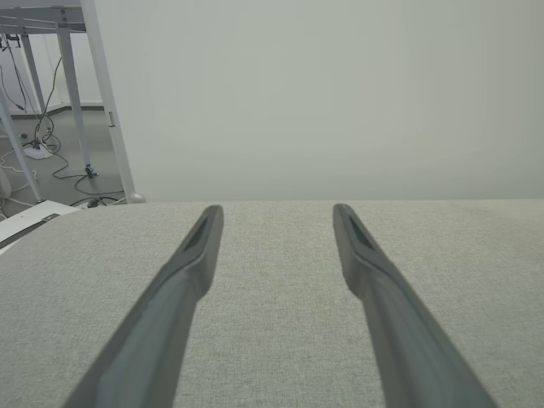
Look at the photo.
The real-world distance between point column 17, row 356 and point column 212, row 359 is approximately 15.4 cm.
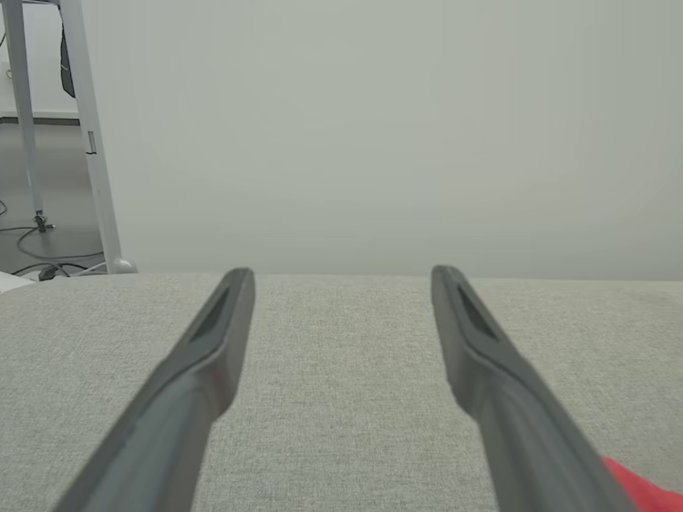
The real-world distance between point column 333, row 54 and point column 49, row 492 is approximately 51.7 cm.
